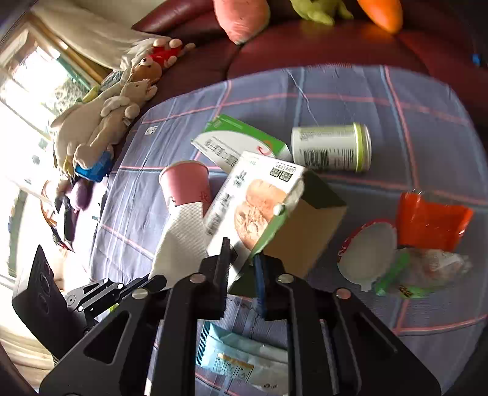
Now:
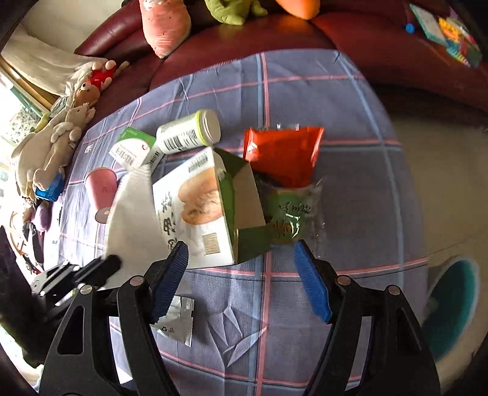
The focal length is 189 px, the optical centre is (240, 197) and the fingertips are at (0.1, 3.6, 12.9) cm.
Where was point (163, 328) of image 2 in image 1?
[266, 385]
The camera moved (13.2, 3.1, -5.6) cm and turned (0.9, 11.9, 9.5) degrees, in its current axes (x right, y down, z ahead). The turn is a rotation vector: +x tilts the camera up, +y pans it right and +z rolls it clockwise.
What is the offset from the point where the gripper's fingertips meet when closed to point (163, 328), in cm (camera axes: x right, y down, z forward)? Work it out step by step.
Match in image 1: (266, 385)
Lens distortion: too large to triangulate
Depth by eye: about 17.9 cm
Right of the camera: about -9.7 cm
Down from the camera: about 16.5 cm
From the fingertips = (right, down, depth) - fingertips = (-9.7, 16.5, 17.9) - (0.1, 3.6, 12.9) = (-9.8, 12.9, 5.0) cm
Is that point where the fingertips would close? no
